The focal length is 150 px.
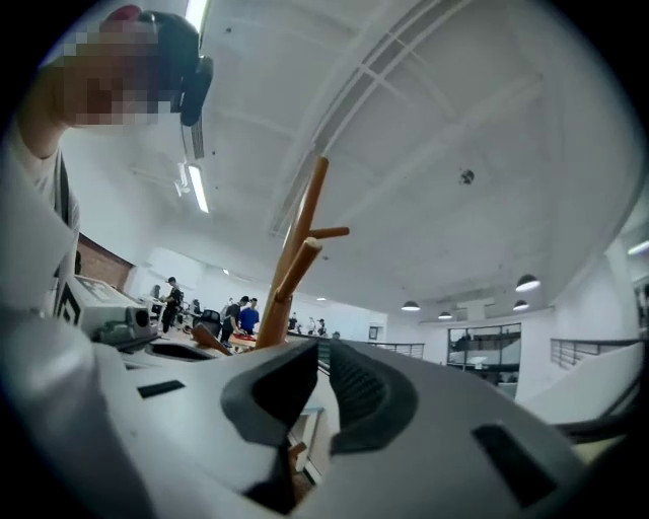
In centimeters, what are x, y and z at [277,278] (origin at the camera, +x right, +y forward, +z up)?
(-6.8, 20.9, -2.3)

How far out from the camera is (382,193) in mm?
2541

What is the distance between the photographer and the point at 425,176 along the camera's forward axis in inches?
79.84

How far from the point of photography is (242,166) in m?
2.237

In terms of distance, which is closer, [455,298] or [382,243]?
[382,243]

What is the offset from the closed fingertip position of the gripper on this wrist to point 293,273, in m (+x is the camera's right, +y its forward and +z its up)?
(-0.027, 0.056, 0.041)

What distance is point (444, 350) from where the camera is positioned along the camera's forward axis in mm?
5270

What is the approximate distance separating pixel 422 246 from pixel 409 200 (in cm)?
161.2

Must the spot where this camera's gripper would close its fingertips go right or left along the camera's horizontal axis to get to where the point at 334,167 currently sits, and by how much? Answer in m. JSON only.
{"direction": "right", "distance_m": 0.147}

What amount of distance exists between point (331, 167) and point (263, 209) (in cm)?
180.3

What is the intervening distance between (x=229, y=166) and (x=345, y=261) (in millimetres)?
4011

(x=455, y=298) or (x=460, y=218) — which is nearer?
(x=460, y=218)

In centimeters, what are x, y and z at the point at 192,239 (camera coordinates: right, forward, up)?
(-359.3, 333.9, 59.5)

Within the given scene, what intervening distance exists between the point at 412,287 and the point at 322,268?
393.4 centimetres

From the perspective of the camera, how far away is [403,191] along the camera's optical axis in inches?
94.26

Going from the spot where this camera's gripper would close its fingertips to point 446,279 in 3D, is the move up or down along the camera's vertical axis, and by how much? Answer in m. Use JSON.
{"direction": "down", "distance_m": 0.554}

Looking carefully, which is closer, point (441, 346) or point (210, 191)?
point (210, 191)

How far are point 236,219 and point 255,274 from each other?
61.52 inches

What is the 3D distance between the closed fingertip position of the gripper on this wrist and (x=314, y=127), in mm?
2168

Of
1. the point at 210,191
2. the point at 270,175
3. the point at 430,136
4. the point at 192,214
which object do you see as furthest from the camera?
the point at 192,214

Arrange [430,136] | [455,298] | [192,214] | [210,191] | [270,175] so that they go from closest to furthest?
[430,136]
[270,175]
[210,191]
[192,214]
[455,298]

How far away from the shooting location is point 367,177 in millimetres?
2349

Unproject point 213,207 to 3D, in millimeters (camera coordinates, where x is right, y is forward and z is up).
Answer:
(-2891, 3314, 1407)

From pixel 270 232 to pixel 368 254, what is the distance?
291.5 cm

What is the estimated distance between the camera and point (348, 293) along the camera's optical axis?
4943 millimetres

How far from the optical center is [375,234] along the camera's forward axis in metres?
3.657

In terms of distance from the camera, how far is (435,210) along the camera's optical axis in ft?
8.357
